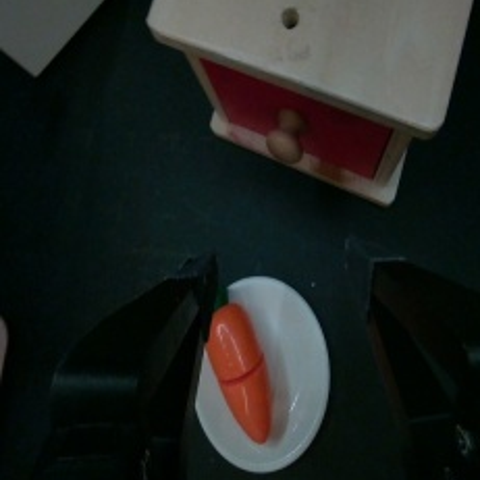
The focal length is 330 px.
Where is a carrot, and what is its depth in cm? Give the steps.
Position in the image: (260, 372)
Edges: (219, 382), (264, 366)
Size in the image = √((264 − 219)² + (382 − 366)²) = 48 px
Physical size ≈ 3.1 cm
Depth = focal length × physical size / size in the image = 330 × 3.1 / 48 = 21.3 cm
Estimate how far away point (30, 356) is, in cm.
28.9
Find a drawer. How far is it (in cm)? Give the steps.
Position in the image: (321, 28)
Edges: (151, 11), (452, 84)
Size in the image = √((452 − 151)² + (84 − 11)²) = 310 px
Physical size ≈ 15.0 cm
Depth = focal length × physical size / size in the image = 330 × 15.0 / 310 = 16.0 cm
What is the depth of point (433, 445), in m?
0.097
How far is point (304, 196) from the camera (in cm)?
25.9
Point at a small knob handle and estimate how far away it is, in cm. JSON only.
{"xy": [283, 144], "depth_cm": 20.1}
